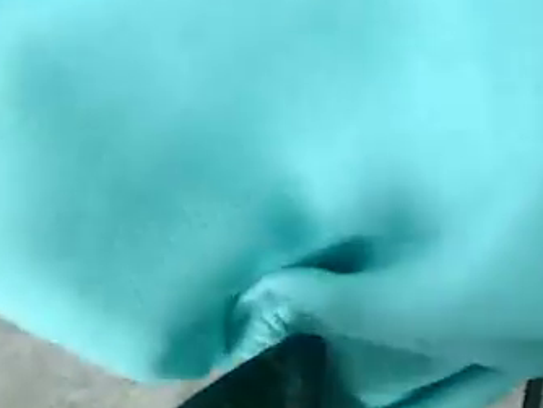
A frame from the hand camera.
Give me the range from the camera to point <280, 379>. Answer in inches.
4.5 inches from the camera.
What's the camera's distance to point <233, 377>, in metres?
The depth is 0.113 metres.
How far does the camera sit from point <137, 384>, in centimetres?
The camera is 14.6 centimetres from point <137, 384>.
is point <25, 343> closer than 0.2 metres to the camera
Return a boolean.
true
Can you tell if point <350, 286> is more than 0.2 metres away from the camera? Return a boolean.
false
